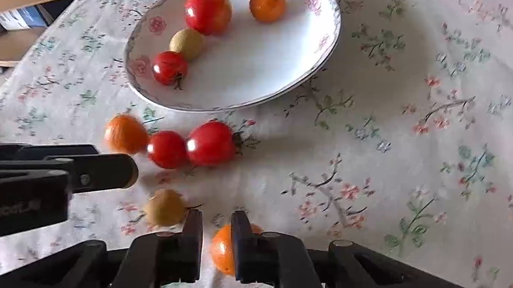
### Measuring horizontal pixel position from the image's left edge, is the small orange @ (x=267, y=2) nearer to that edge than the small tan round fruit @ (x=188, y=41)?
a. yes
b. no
b

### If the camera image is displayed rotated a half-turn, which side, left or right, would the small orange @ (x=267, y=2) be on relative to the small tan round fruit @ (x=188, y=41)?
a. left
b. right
a

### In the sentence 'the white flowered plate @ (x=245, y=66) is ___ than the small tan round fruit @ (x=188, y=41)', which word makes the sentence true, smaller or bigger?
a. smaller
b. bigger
b

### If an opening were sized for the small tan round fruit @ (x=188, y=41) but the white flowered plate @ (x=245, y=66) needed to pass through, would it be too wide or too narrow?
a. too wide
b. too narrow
b

